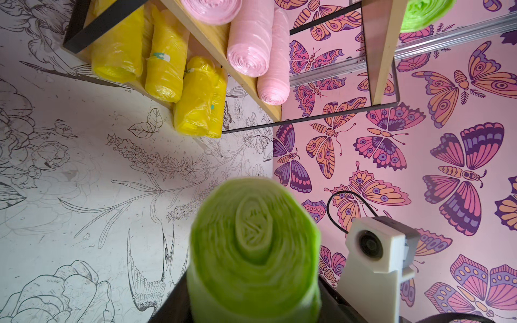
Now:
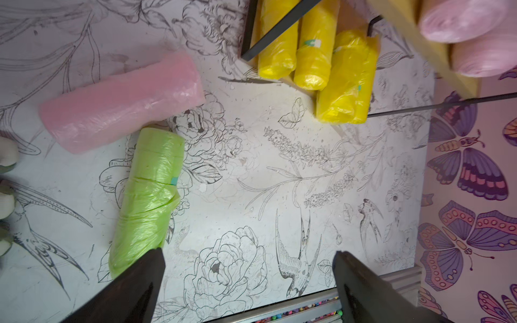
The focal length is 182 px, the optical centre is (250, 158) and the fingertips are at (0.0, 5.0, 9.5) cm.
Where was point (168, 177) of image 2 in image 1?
out of view
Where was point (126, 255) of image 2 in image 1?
out of view
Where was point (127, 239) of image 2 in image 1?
out of view
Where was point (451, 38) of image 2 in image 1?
[248, 73]
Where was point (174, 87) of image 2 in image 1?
out of view
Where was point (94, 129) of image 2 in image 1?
out of view
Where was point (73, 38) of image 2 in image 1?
out of view
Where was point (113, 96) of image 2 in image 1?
out of view
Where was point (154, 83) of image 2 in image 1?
out of view
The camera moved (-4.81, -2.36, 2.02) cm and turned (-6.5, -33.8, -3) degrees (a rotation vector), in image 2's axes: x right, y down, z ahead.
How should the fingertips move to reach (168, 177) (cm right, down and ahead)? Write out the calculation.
Match in image 1: out of view, so can't triangulate
Depth by eye ~ 19.2 cm
Right of the camera = (x - centre x) * depth / focal length = (168 - 250) * 19.2 / 182 = -8.7 cm
Down from the camera = (y - centre y) * depth / focal length = (177 - 158) * 19.2 / 182 = 2.0 cm
Offset = (right, down, depth) - fingertips = (-8.7, 2.0, 19.2) - (0.0, 5.0, 9.5) = (-8.7, -3.0, 9.7) cm
Between the fingers? no
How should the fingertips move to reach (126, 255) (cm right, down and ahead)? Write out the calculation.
Match in image 1: out of view, so can't triangulate
Depth by eye ~ 17.4 cm
Right of the camera ~ -11.8 cm
Down from the camera ~ 8.7 cm
Offset = (right, down, depth) - fingertips = (-11.8, 8.7, 17.4) - (0.0, 5.0, 9.5) = (-11.8, 3.7, 7.9) cm
Between the fingers? no
